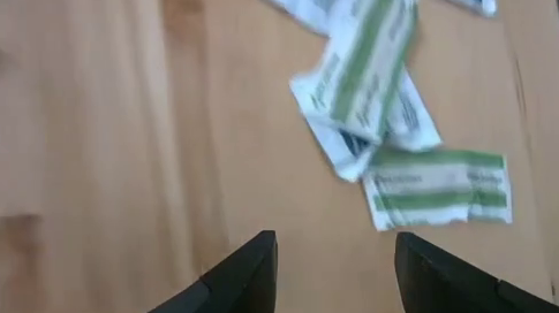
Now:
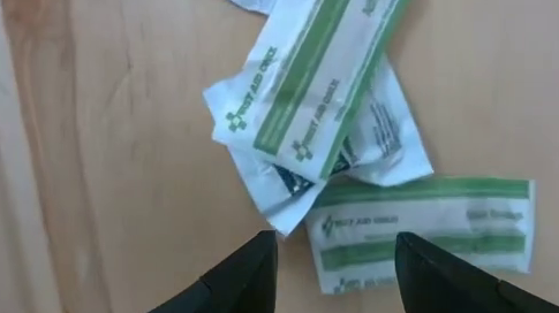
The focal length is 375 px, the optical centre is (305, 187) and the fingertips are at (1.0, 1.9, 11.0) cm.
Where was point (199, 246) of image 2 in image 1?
[291, 189]
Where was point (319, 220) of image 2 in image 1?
[371, 175]
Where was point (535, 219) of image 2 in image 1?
[510, 183]
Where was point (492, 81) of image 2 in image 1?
[469, 86]
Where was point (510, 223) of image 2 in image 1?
[494, 185]
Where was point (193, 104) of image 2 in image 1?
[284, 92]
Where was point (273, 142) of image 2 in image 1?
[343, 113]
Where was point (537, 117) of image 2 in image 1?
[500, 112]
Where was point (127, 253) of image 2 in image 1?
[241, 195]
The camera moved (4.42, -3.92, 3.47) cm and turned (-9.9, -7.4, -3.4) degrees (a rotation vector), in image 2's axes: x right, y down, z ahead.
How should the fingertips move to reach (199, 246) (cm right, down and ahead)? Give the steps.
In image 1: (291, 189)
Lens distortion: small
Without the rotation = (291, 189) rotated by (9.9, 7.4, 3.4) degrees = (342, 124)
Parallax in x = 342 - 199 = 143 px
Pixels from centre = 342 - 305 = 37 px
Depth = (focal length × move right - pixels from centre × move ahead) / parallax = (375 × 4.42 - 37 × 3.47) / 143 = (1657.5 - 128.39) / 143 = 1529.11 / 143 = 10.7 cm
Right of the camera = (x - centre x) × depth / focal length = (199 - 305) × 10.7 / 375 = -3.0 cm
Down from the camera = (y - centre y) × depth / focal length = (246 - 187) × 10.7 / 375 = 1.7 cm
From the fingertips = (right, down, depth) - fingertips = (-3.0, 1.7, 10.7) - (1.0, 1.9, 11.0) = (-4.0, -0.2, -0.3) cm
Between the fingers? maybe
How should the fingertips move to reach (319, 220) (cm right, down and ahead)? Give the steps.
In image 1: (371, 175)
Lens distortion: small
Without the rotation = (371, 175) rotated by (9.9, 7.4, 3.4) degrees = (427, 113)
Parallax in x = 427 - 319 = 108 px
Pixels from centre = 427 - 305 = 122 px
Depth = (focal length × move right - pixels from centre × move ahead) / parallax = (375 × 4.42 - 122 × 3.47) / 108 = (1657.5 - 423.34) / 108 = 1234.16 / 108 = 11.4 cm
Right of the camera = (x - centre x) × depth / focal length = (319 - 305) × 11.4 / 375 = 0.4 cm
Down from the camera = (y - centre y) × depth / focal length = (220 - 187) × 11.4 / 375 = 1.0 cm
From the fingertips = (right, down, depth) - fingertips = (0.4, 1.0, 11.4) - (1.0, 1.9, 11.0) = (-0.6, -0.9, 0.4) cm
Between the fingers? maybe
